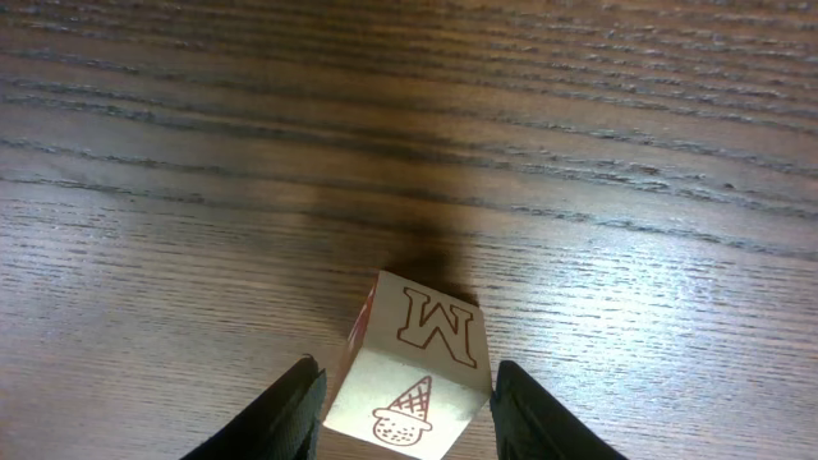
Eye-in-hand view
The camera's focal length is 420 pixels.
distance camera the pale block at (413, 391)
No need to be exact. Approximately 9 cm
